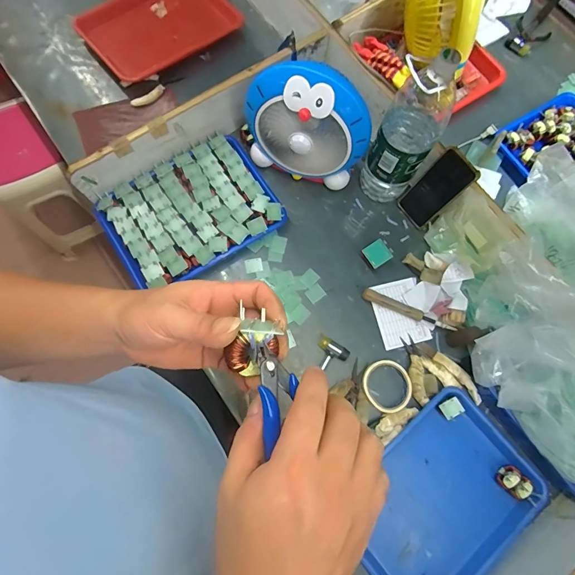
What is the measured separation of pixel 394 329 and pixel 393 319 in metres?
0.020

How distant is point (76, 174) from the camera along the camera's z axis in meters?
0.663

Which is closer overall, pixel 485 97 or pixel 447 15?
pixel 447 15

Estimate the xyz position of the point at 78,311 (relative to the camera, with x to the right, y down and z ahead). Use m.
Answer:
(-0.181, 0.021, 0.314)

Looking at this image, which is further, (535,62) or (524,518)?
(535,62)

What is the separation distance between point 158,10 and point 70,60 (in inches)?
10.35

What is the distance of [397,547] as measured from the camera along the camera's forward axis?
2.087 ft

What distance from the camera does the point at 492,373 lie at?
594mm

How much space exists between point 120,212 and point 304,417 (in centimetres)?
65.2

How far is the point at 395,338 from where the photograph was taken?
0.723 m

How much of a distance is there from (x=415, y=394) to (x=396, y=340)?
106 mm

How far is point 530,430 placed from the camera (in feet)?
1.982

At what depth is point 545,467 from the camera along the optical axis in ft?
2.170

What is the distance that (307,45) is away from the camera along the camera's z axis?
771 millimetres

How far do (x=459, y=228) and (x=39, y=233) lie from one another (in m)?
1.445

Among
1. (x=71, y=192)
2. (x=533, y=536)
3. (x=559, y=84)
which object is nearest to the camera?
(x=533, y=536)

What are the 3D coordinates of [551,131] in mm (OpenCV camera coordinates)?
(608, -359, 833)

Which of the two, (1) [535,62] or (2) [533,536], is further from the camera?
(1) [535,62]

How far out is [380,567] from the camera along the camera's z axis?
24.69 inches

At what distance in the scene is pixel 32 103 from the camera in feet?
2.814

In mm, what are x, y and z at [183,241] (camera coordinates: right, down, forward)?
(-205, -90, 711)

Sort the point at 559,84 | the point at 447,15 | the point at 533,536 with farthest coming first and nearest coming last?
1. the point at 559,84
2. the point at 447,15
3. the point at 533,536

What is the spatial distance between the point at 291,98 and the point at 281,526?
0.605m
